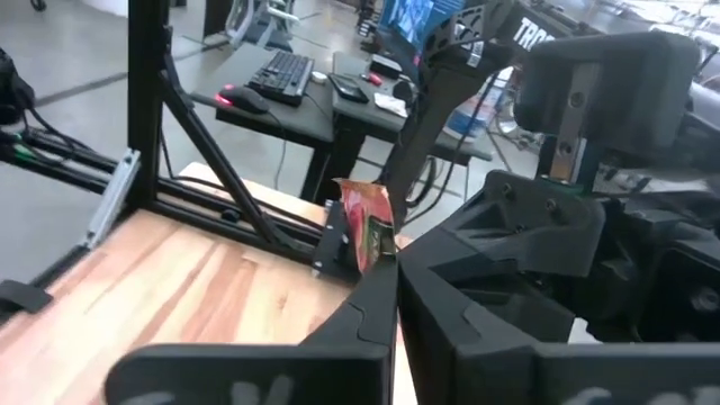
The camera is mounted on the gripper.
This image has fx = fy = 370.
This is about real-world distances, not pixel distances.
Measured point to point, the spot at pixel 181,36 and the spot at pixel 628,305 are 4.493 meters apart.
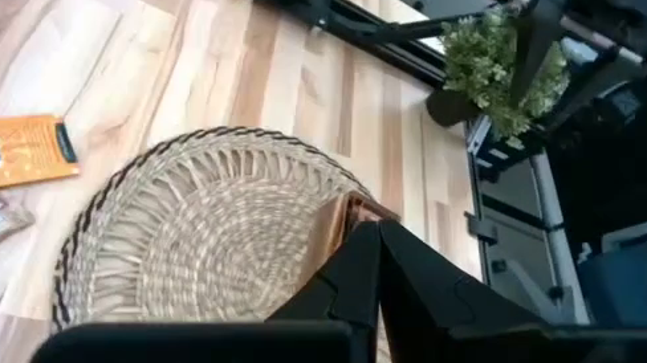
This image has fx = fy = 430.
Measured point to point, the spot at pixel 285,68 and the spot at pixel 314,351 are 0.587 meters apart.
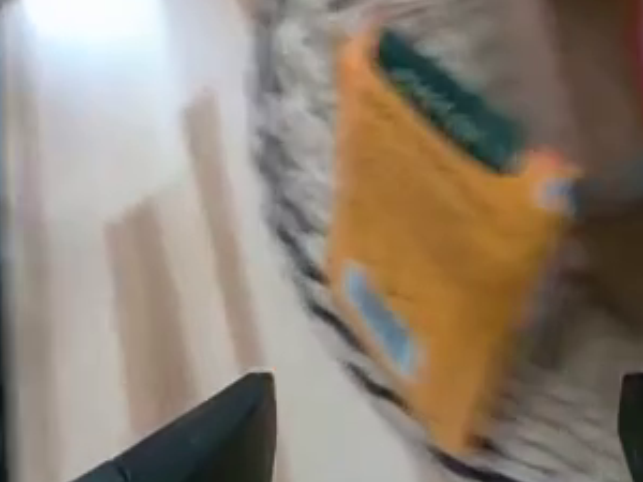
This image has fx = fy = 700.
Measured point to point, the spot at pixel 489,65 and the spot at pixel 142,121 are 0.138 meters apart.
